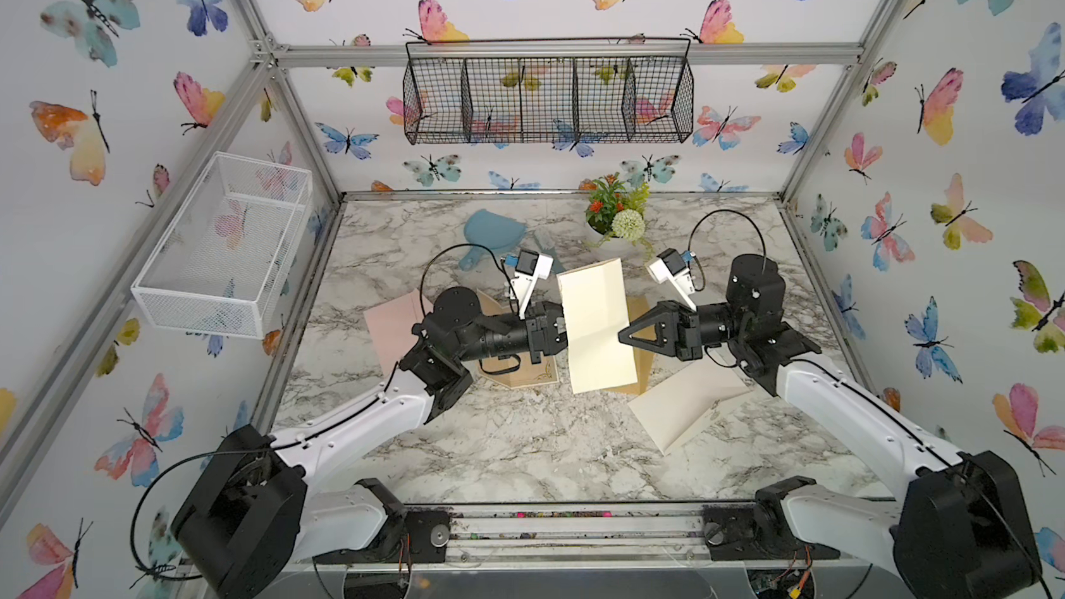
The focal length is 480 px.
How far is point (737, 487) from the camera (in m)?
0.806
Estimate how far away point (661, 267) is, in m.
0.661
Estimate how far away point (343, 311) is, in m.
1.020
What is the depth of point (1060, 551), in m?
0.607
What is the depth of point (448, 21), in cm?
93.4
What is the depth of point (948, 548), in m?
0.400
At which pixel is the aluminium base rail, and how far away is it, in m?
(500, 537), 0.767 m
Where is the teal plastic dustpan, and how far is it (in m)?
(486, 230), 1.166 m
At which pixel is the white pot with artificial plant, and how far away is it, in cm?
(615, 216), 98.0 cm
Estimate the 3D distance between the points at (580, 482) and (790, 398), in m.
0.396
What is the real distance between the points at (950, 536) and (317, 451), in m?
0.563
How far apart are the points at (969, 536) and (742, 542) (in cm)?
40.5
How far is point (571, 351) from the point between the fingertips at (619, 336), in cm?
7.4
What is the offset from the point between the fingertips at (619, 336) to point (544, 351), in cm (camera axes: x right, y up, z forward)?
-10.7, -1.4, -3.1
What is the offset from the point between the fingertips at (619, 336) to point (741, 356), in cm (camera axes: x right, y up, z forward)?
15.0, -1.4, -5.7
